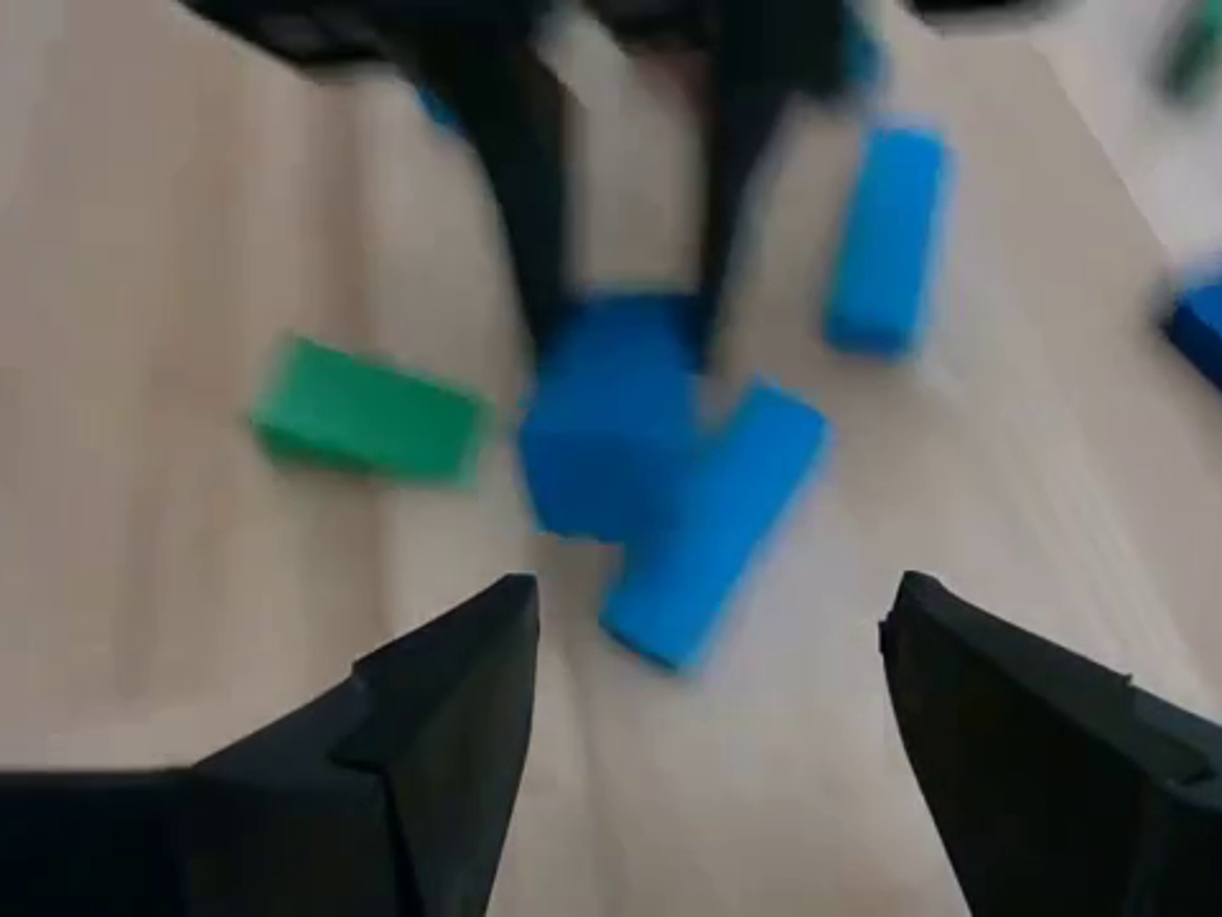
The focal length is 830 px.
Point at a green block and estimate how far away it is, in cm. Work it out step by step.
Position in the image: (352, 416)
Edge pixels: (266, 390), (472, 456)
Size in the image = √((472 − 266)² + (456 − 390)²) = 216 px
Real size ≈ 5.9 cm
Depth = focal length × real size / size in the image = 830 × 5.9 / 216 = 22.7 cm
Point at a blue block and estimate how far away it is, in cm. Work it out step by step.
Position in the image: (686, 561)
Edge pixels: (637, 649), (788, 394)
Size in the image = √((788 − 637)² + (649 − 394)²) = 296 px
Real size ≈ 7.6 cm
Depth = focal length × real size / size in the image = 830 × 7.6 / 296 = 21.3 cm
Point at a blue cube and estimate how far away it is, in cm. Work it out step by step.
Position in the image: (607, 429)
Edge pixels: (525, 417), (696, 417)
Size in the image = 696 − 525 = 171 px
Real size ≈ 3.4 cm
Depth = focal length × real size / size in the image = 830 × 3.4 / 171 = 16.5 cm
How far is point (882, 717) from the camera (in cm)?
19.1
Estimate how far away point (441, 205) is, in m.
0.28
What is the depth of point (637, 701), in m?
0.20
